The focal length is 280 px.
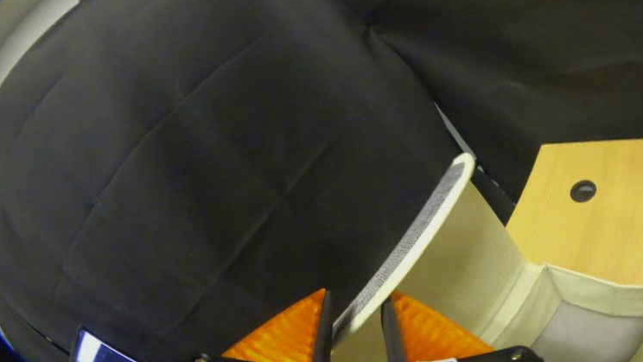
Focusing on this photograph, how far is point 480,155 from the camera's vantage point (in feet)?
2.93

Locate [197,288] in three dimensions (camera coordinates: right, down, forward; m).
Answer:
(-0.346, 0.331, 0.672)

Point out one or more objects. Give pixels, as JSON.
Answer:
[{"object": "storage box", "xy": [604, 306]}, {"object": "wooden table", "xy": [604, 221]}]

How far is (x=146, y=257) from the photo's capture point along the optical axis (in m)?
0.63

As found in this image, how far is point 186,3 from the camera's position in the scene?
60.6 centimetres

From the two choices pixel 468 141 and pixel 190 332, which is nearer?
pixel 190 332

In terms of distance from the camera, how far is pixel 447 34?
0.57 metres

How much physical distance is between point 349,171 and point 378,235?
0.766 ft

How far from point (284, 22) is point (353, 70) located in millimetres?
260

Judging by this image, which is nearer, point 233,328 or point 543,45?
point 543,45

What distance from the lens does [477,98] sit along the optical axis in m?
0.69

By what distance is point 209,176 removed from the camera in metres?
0.68

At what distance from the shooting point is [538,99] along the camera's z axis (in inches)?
20.06

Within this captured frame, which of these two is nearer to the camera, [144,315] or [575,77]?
[575,77]

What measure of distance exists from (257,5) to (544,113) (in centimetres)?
85.7

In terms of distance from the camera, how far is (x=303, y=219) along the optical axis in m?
0.75

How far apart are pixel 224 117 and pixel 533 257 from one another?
77.3cm

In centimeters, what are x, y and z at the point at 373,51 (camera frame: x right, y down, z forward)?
(14.9, -45.3, 76.8)
